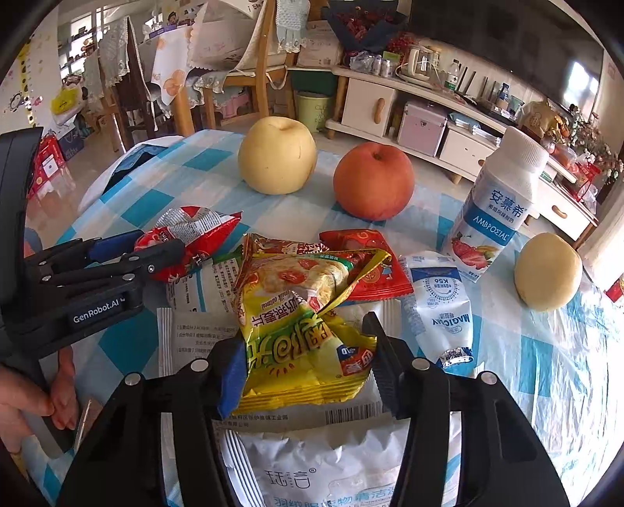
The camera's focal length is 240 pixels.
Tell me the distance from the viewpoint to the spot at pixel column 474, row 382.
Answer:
63 mm.
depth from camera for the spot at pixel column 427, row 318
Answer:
144 mm.
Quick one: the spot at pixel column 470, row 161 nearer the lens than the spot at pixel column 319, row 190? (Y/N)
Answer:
N.
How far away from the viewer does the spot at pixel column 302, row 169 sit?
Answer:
215 mm.
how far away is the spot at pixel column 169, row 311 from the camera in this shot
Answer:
122 mm.
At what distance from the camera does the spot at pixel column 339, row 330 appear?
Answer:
107 mm.
